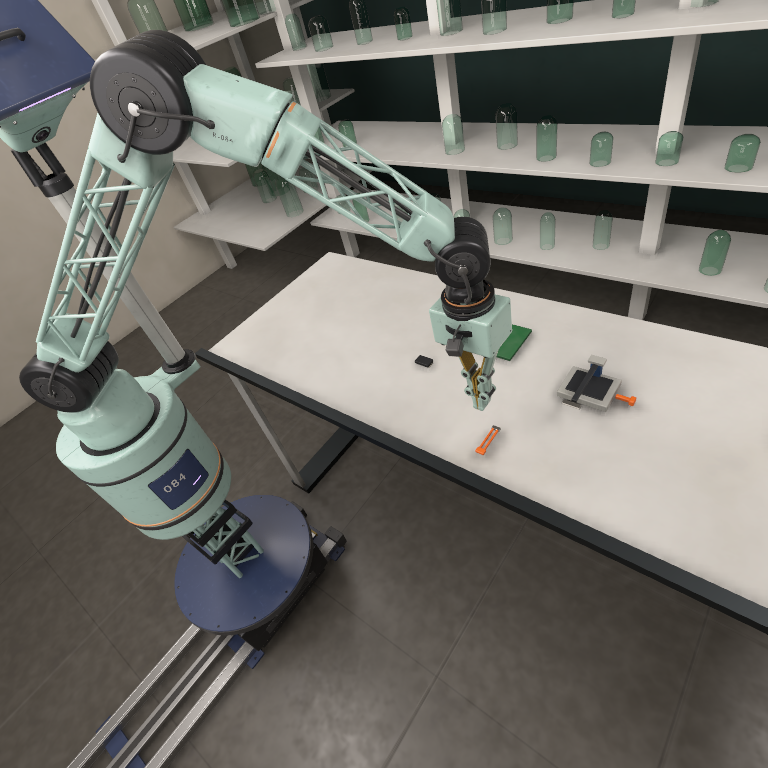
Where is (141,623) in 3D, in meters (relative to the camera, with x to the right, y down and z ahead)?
(-0.935, 0.923, 1.886)

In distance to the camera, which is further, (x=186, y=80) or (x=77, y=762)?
(x=77, y=762)

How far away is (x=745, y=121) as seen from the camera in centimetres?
255.8

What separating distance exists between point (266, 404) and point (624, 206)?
2606mm

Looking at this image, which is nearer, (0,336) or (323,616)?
(323,616)

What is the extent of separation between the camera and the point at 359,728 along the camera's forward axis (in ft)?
4.891

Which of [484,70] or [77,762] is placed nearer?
[77,762]

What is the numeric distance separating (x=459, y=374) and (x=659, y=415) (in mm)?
471

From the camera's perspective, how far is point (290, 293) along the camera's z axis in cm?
176.5

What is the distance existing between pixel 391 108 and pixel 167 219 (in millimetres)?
1891

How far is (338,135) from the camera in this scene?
0.685 m

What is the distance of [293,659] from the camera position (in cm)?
167.2

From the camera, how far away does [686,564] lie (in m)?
0.852

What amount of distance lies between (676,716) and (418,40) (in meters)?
2.590

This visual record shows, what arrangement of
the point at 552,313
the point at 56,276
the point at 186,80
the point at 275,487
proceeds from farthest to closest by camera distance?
the point at 275,487, the point at 552,313, the point at 56,276, the point at 186,80

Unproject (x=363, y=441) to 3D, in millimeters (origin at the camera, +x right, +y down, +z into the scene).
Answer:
(-96, 268, 2282)

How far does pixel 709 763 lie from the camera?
1.270 meters

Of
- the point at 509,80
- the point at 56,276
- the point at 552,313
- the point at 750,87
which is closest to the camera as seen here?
the point at 56,276

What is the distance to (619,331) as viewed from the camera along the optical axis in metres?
1.278

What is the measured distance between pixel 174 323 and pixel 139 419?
250.0 centimetres

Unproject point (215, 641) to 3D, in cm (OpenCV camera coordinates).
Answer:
(-60.2, 92.0, 174.7)

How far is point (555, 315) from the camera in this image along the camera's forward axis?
4.512ft

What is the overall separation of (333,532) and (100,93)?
5.318 ft
